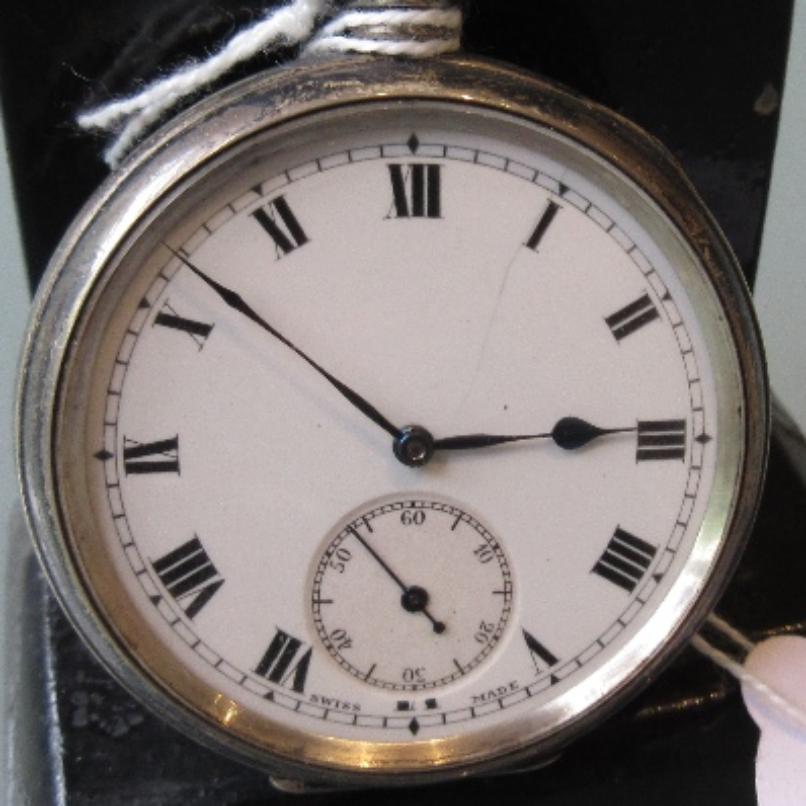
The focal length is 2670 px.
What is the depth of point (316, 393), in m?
0.181
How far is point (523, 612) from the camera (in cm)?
18.7
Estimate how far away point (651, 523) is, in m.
0.187
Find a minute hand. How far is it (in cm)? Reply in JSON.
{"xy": [288, 343], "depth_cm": 18.0}
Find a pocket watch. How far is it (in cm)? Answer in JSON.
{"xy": [391, 365], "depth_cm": 18.1}
